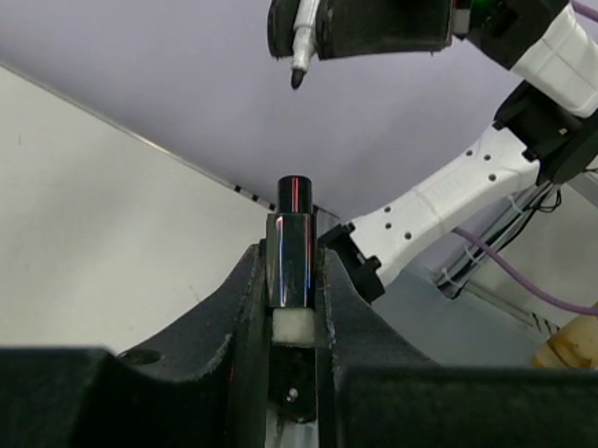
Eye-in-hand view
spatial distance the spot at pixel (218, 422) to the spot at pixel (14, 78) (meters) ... 0.77
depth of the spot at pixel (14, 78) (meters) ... 0.71
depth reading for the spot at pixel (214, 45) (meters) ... 0.74
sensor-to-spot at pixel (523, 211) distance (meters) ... 0.78
